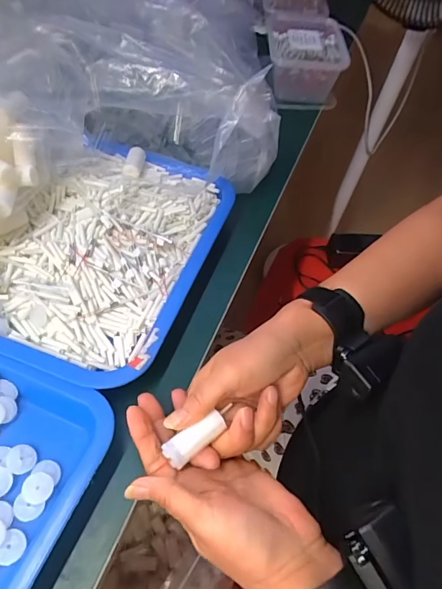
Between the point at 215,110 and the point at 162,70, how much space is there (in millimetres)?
69

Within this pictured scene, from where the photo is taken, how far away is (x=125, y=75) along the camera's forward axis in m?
0.439

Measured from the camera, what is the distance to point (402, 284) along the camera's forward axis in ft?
1.186

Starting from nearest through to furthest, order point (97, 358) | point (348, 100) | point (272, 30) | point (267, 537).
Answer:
point (267, 537)
point (97, 358)
point (272, 30)
point (348, 100)

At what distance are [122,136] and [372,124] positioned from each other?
2.016 ft

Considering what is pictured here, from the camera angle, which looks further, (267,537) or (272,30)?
(272,30)

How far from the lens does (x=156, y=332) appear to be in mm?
364

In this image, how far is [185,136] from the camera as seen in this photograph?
53.0 centimetres

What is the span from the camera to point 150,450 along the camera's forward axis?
0.302 metres

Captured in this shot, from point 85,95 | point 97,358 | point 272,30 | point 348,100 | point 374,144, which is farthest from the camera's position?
point 348,100

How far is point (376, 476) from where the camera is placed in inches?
11.95

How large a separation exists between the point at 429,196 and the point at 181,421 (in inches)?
109.02

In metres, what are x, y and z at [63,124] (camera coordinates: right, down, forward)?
(-0.166, -0.180, 0.436)

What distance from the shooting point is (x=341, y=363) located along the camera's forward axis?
34.8 cm

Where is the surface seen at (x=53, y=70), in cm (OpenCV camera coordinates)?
(-17.0, -22.7, 41.8)

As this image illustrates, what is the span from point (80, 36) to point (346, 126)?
98.0 centimetres

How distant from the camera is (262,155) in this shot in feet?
1.649

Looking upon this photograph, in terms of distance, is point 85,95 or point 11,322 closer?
point 11,322

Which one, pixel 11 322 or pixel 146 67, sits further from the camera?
pixel 146 67

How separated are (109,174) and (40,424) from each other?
29.0cm

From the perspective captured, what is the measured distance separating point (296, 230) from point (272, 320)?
1.245 meters

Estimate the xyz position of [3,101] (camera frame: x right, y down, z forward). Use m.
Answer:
(-0.198, -0.176, 0.375)

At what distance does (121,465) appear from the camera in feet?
1.075
